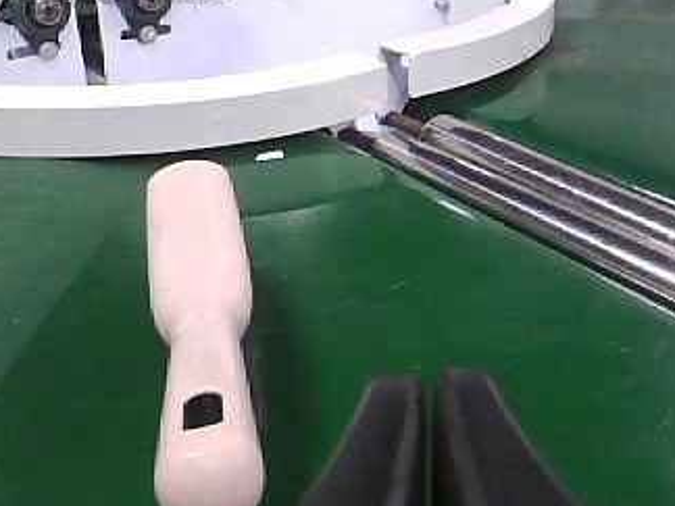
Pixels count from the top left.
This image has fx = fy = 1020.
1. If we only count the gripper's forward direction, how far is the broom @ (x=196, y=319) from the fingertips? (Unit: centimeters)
21.1 centimeters.
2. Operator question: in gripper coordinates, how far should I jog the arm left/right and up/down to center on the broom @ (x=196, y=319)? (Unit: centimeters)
Left by 7.7 centimeters, down by 9.6 centimeters.
